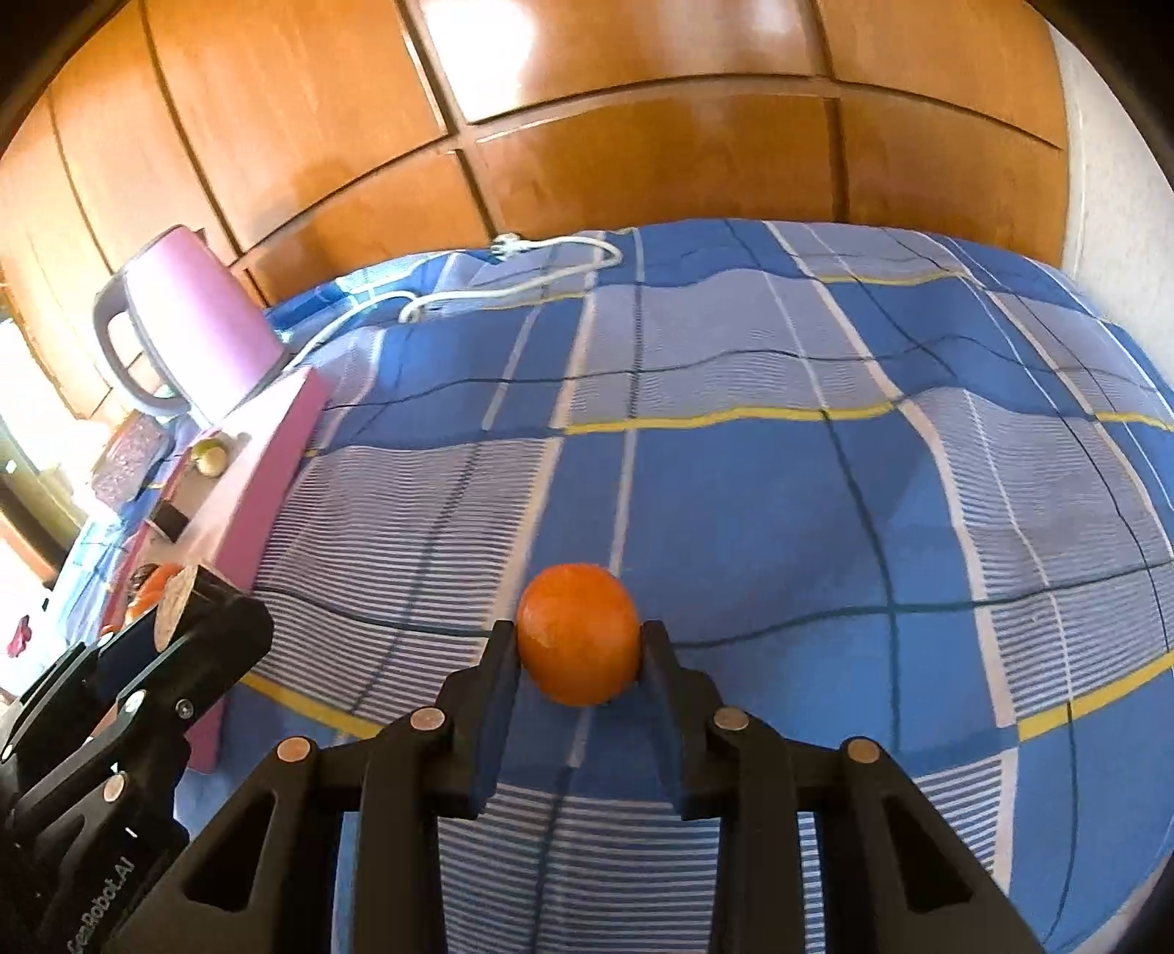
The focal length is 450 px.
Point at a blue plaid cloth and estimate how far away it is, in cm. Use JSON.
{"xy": [878, 468], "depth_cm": 15.2}
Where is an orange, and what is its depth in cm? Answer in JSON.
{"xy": [577, 614], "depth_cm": 11.0}
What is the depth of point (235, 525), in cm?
19.0
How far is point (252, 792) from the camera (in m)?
0.051
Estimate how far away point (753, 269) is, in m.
0.278
